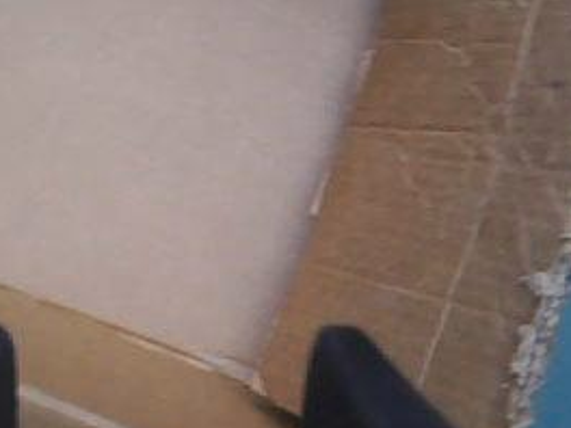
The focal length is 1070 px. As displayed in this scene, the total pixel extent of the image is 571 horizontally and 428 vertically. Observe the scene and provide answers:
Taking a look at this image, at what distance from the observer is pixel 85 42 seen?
14.83 inches

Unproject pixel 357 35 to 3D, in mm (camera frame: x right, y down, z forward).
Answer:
(26, -63, 379)

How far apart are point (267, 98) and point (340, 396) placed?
27.7 centimetres

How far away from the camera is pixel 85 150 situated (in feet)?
1.223

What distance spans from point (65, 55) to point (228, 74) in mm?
59

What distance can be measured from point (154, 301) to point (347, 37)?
0.114 m

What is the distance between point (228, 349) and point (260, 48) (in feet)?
0.345

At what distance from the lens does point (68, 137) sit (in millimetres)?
373

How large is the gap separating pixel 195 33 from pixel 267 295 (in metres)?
0.096

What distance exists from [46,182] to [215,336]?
3.13 inches

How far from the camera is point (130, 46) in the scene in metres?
0.377

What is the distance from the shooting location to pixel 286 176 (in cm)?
37.3

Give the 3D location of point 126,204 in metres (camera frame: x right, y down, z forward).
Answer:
(-0.055, -0.003, 0.371)

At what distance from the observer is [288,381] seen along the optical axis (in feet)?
1.137

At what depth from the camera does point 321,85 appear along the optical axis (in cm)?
37.6

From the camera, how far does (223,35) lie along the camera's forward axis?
0.378 m

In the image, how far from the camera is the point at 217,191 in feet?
1.222

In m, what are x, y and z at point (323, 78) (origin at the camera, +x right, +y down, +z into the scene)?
(0.013, -0.047, 0.377)
